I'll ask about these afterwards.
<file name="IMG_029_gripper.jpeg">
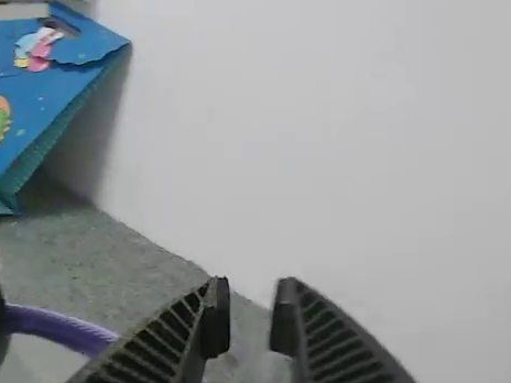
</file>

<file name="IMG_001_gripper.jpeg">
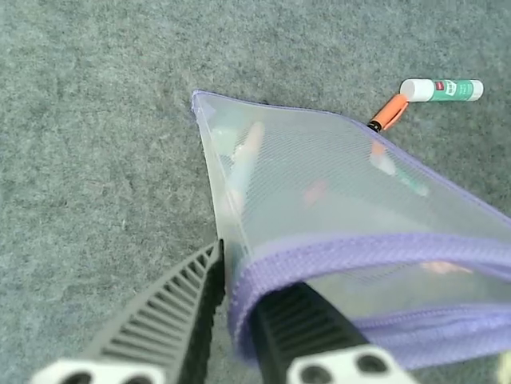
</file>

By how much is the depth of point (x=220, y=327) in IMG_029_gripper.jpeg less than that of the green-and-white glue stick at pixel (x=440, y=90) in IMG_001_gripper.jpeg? 8.5 inches.
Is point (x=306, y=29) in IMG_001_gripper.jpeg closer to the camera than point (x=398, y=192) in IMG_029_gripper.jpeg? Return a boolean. True
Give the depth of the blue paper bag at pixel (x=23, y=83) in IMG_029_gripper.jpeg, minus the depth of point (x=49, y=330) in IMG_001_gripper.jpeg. 13.9 inches.
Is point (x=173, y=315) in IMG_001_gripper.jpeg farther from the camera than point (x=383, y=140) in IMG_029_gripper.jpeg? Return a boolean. False
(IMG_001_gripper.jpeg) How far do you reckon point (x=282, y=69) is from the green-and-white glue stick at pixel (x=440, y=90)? 5.8 inches.
